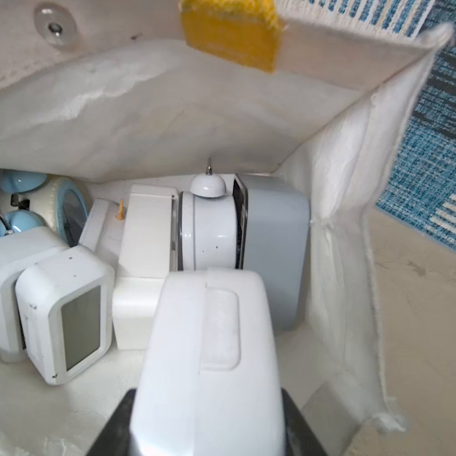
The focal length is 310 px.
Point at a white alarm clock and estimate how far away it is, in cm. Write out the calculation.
Pixel: (209, 345)
Edge pixels: (137, 390), (280, 390)
Apparent size = 280 − 137 = 143 px
Physical size ≈ 4.3 cm
Distance = focal length × physical size ÷ apparent size = 310 × 4.3 ÷ 143 = 9.3 cm
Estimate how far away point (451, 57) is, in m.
0.36
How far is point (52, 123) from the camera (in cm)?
16.0
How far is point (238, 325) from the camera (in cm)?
10.9
